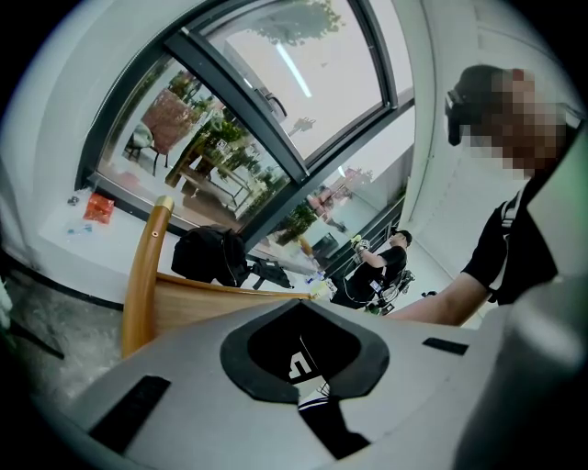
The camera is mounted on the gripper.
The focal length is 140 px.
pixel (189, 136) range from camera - 17 in
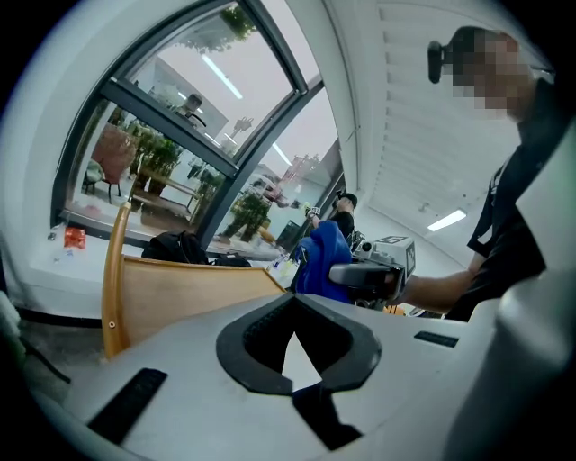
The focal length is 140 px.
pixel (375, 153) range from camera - 74 in
